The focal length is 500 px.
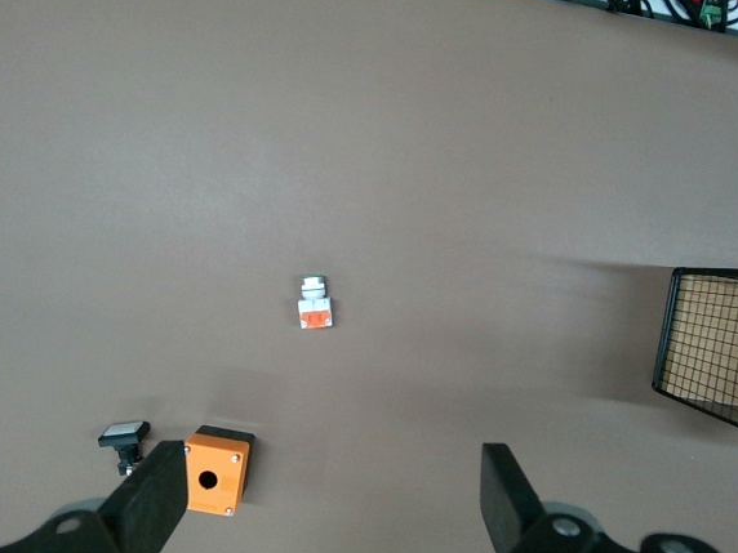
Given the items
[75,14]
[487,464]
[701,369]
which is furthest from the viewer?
[75,14]

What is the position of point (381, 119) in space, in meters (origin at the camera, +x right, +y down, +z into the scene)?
(0.015, -0.193, 0.616)

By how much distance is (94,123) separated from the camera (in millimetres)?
612

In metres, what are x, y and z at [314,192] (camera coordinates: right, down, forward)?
(-0.068, -0.103, 0.619)

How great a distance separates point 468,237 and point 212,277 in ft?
1.061

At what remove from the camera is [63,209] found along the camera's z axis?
616 millimetres

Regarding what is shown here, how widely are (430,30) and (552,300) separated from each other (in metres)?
0.367

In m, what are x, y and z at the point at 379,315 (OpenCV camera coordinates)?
(0.014, 0.048, 0.626)

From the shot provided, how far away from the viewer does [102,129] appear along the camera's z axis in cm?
61.2

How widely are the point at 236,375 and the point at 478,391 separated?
305mm

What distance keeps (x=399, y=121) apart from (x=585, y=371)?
0.391m

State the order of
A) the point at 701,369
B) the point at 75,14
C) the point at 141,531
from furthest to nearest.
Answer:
the point at 75,14, the point at 701,369, the point at 141,531

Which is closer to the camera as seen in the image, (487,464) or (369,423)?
(487,464)

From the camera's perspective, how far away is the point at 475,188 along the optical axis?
620mm

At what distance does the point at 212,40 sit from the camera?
0.609 metres

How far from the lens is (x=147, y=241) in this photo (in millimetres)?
619

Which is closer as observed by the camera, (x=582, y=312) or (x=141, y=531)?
(x=141, y=531)

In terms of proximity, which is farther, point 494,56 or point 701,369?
point 494,56

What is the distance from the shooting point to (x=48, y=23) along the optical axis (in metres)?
0.606

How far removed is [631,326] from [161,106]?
0.646 metres

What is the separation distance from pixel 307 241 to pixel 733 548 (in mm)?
674

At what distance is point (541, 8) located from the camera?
61.2cm

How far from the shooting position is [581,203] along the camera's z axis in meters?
0.622
